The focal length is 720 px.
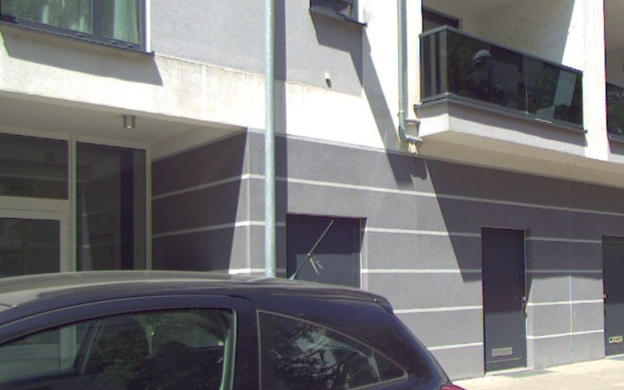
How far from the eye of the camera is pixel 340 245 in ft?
29.1

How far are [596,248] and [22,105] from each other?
30.0ft

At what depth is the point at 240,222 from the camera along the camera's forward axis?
27.0 feet

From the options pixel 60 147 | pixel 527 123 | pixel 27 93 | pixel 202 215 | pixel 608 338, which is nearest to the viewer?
pixel 27 93

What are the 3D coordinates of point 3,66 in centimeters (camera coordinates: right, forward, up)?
(-271, 669, 107)

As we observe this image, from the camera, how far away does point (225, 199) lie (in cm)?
851

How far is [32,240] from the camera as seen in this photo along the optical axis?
12397 mm

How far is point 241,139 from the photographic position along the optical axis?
8259mm

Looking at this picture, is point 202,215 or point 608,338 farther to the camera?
point 608,338

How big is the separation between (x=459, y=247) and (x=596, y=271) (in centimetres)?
354

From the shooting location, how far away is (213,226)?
8.68 meters

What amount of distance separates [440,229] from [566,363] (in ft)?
11.5

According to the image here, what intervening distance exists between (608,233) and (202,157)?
762cm

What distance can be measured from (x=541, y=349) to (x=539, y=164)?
2.84 meters

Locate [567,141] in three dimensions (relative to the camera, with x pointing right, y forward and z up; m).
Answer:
(3.91, 10.86, 0.79)

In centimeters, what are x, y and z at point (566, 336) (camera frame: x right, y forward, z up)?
(417, 1136, -223)

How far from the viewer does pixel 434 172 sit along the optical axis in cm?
979

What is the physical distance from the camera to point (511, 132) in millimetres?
10052

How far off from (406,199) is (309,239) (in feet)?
5.28

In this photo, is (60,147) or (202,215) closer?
(202,215)

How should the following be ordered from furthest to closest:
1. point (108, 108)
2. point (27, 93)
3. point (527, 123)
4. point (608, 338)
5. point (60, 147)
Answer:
point (608, 338), point (527, 123), point (60, 147), point (108, 108), point (27, 93)

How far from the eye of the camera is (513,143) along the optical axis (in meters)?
10.4

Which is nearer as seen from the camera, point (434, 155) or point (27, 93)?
point (27, 93)
